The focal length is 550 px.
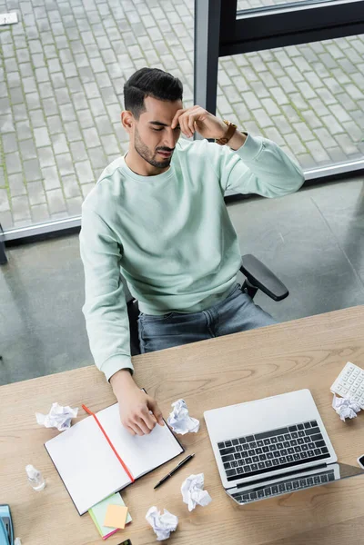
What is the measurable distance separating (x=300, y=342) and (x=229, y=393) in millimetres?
286

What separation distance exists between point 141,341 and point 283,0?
1653 millimetres

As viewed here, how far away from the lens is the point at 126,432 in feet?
5.09

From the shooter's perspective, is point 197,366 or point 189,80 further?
point 189,80

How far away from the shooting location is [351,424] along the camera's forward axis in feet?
5.15

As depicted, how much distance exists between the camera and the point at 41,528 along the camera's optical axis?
4.58ft

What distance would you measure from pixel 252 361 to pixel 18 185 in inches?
78.4

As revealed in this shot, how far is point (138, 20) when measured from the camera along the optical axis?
295cm

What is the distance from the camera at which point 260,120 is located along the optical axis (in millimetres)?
3266

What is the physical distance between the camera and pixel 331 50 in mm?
3012

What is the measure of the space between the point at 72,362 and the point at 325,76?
7.05 feet

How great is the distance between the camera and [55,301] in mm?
2910

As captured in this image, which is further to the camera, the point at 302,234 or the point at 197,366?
the point at 302,234

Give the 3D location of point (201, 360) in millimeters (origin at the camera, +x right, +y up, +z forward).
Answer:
(60, -268, 1683)

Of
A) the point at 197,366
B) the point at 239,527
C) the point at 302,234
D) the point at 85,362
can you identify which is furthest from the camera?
the point at 302,234

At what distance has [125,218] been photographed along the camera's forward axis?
179 centimetres

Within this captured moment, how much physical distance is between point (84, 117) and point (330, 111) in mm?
1484

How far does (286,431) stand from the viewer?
1.55 metres

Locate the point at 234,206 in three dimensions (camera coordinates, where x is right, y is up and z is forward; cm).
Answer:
(31, 40, 332)

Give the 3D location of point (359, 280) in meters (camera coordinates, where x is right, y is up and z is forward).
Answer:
(0.96, -0.04, 2.99)

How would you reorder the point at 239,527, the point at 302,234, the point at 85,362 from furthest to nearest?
the point at 302,234, the point at 85,362, the point at 239,527

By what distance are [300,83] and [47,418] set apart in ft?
8.22
